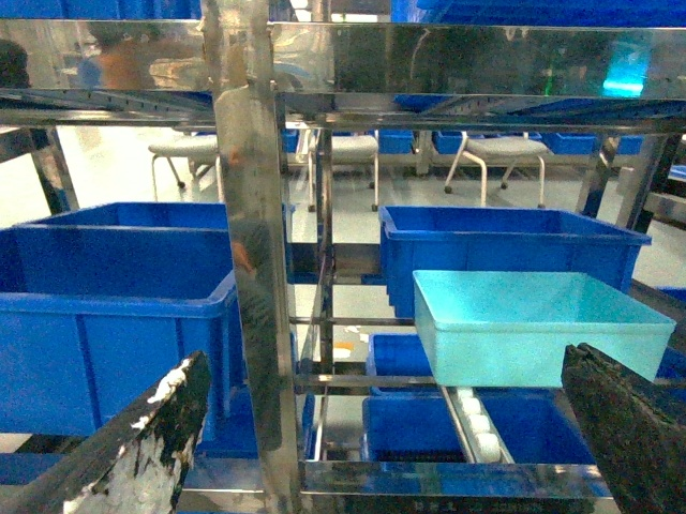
Report the depth value at point 560,267.
a) 815 mm b) 1208 mm c) 1790 mm
a
Report the depth value at point 584,220.
a) 529 mm b) 990 mm
b
Report the depth value at point 27,404.
a) 220 mm b) 470 mm c) 102 mm
b
